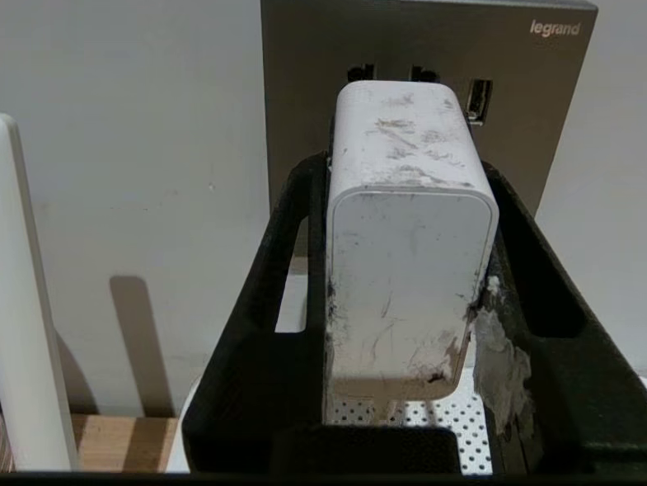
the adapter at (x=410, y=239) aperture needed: 31 mm
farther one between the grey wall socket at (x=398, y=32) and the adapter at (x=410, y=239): the grey wall socket
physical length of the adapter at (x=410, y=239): 72 mm
